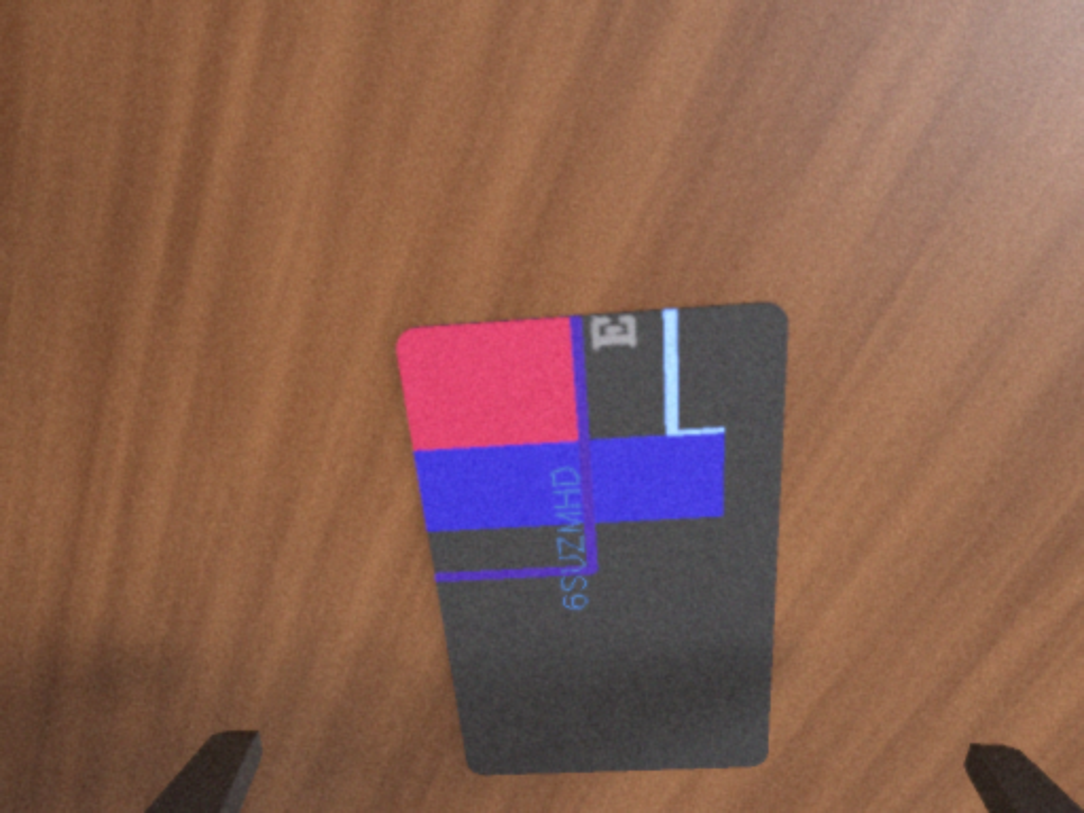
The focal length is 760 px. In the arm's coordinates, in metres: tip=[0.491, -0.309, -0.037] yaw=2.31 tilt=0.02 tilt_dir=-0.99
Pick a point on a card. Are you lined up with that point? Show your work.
Card: at (604, 532)
Spot straight below the gripper: (605, 626)
Offset right in the picture ≈ -0.002 m
Offset up in the picture ≈ 0.018 m
Picture right, in the arm's axes = (cos(yaw), sin(yaw)) = (cos(2.31), sin(2.31)) = (-0.674, 0.739)
Picture up, in the arm's axes = (-sin(yaw), cos(yaw)) = (-0.739, -0.674)
Move = offset right × picture right + offset up × picture up = -0.002 × (-0.674, 0.739) + 0.018 × (-0.739, -0.674) = (-0.012, -0.014) m
New position = tip + move = (0.491, -0.309) + (-0.012, -0.014) = (0.479, -0.323) m
Distance to move = √((-0.012)² + (-0.014)²) = 0.018 m
Lined up (within 0.02 m)? 0.018 < 0.02, so yes
